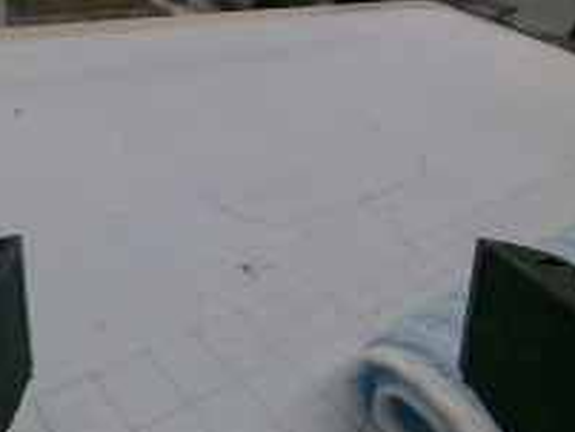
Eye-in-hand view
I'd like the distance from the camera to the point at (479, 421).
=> approximately 6.7 in
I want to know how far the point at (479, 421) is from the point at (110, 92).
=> approximately 10.4 in
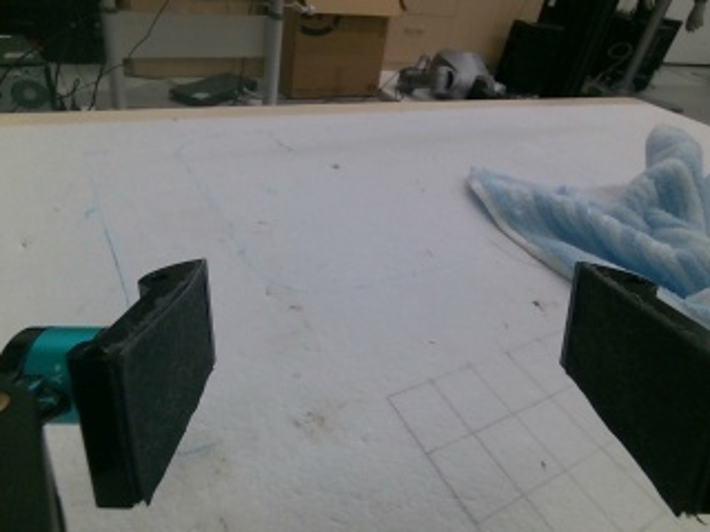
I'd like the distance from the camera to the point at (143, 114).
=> approximately 13.2 in
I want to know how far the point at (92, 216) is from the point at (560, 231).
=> approximately 9.8 in
